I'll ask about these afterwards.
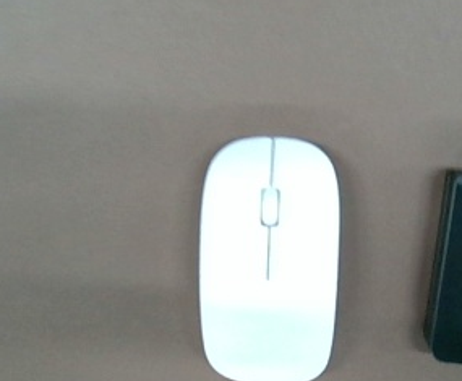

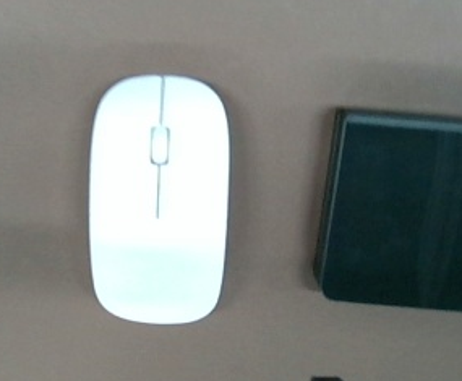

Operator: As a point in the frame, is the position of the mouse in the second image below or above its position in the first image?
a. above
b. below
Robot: a.
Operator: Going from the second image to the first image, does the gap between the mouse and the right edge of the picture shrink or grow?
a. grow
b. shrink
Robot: b.
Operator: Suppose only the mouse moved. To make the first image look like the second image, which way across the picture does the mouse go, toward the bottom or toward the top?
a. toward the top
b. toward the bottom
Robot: a.
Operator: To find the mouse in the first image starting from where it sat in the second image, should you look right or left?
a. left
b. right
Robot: b.
